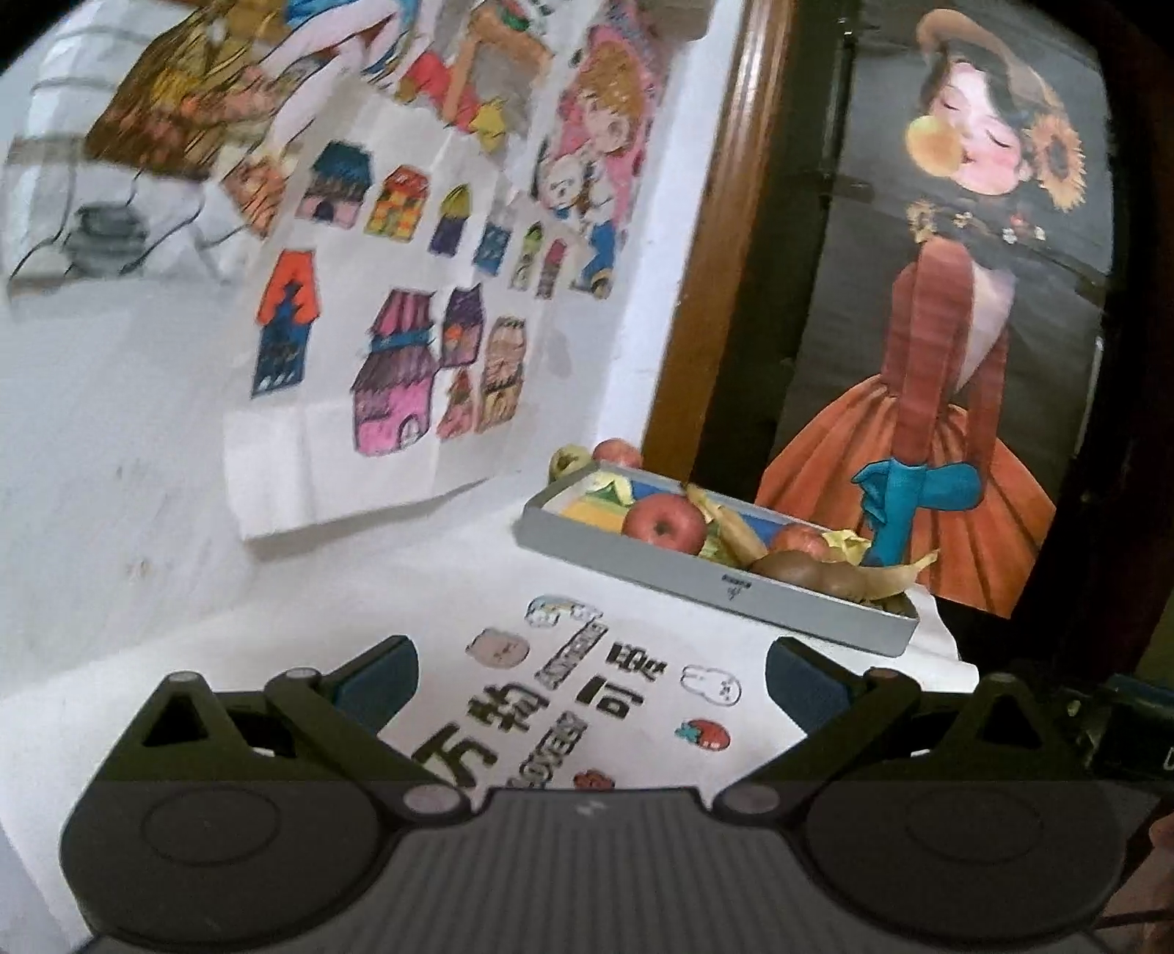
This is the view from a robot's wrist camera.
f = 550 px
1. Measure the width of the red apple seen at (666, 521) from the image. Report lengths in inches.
Approximately 1.8 in.
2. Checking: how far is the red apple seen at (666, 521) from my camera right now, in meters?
Approximately 0.437 m.
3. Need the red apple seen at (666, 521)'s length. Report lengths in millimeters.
Approximately 66 mm.
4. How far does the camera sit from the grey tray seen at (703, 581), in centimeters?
Approximately 42.4 cm.
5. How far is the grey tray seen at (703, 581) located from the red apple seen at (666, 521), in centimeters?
Approximately 5.7 cm.
